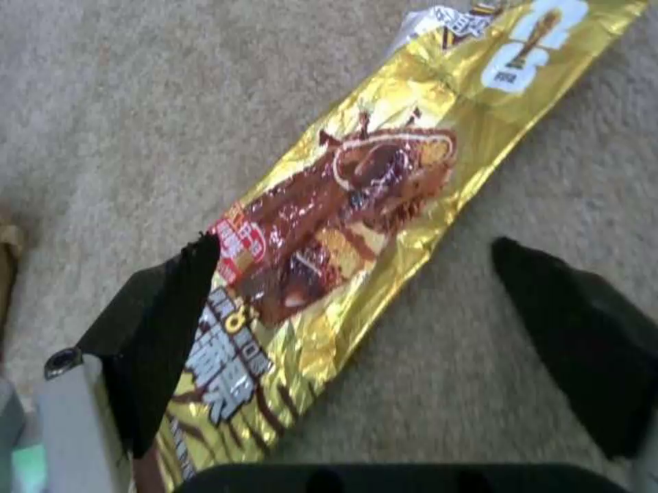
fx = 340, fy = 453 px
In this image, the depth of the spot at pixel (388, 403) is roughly 0.118 metres.
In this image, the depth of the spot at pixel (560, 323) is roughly 0.091 metres.
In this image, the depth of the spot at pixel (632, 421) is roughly 0.072 metres.
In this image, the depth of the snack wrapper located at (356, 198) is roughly 0.128 metres.
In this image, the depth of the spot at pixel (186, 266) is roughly 0.099 metres.
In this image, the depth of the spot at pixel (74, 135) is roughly 0.196 metres.
